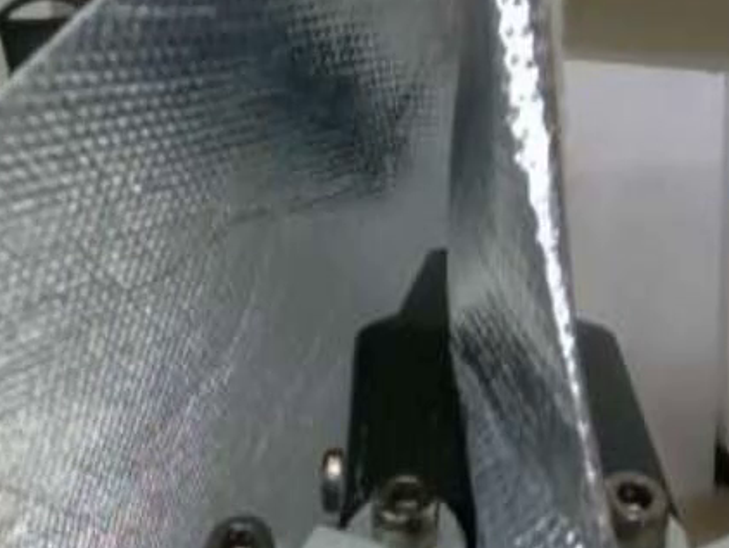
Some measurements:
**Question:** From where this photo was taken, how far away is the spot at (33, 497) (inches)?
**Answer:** 6.2 inches

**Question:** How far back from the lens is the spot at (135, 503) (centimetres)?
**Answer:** 16.6 centimetres

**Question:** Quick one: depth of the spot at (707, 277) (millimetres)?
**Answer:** 1488 millimetres

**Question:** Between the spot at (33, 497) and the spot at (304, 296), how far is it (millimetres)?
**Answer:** 59 millimetres

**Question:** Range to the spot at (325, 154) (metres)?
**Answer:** 0.168 metres

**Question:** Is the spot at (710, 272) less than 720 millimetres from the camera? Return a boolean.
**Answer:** false

